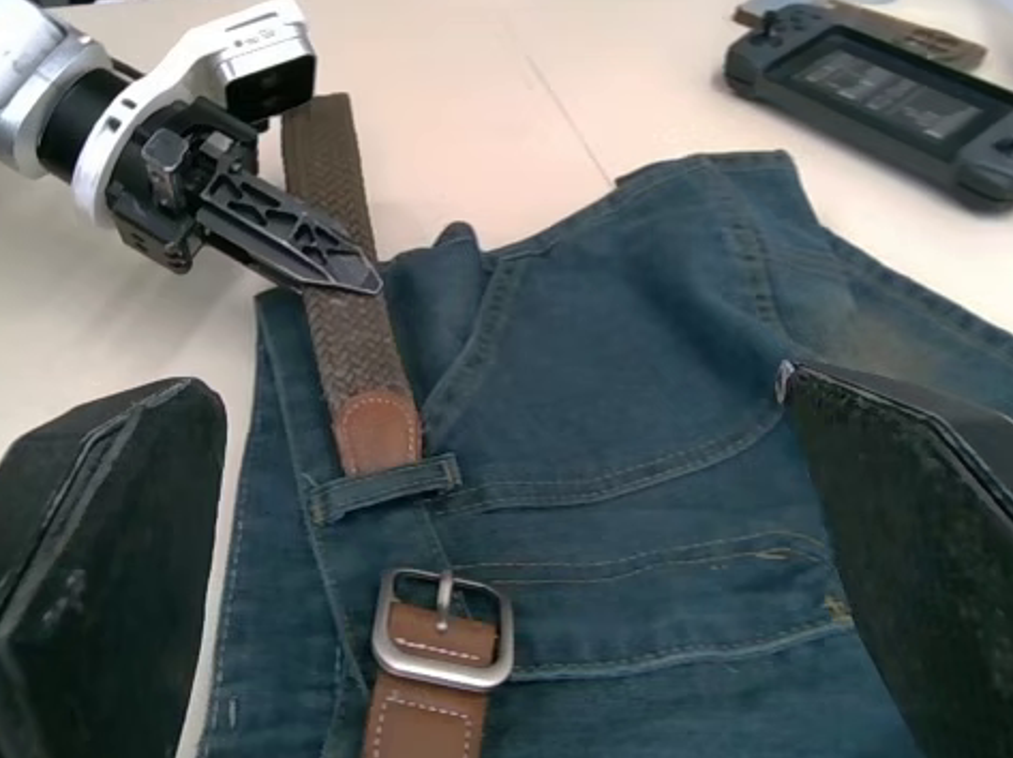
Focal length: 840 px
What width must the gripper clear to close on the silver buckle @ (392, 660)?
0.042 m.
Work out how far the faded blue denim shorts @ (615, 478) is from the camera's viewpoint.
0.320 m.
